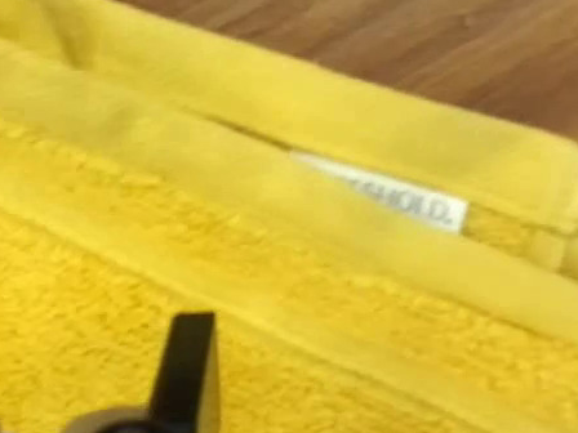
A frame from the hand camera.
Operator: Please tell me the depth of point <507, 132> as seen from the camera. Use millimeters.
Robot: That's 187 mm.
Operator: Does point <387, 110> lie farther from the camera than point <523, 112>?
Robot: no
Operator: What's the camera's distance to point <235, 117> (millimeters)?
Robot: 197 mm.
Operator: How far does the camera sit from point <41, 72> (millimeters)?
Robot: Looks like 188 mm.
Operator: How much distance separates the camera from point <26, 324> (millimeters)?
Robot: The depth is 209 mm.
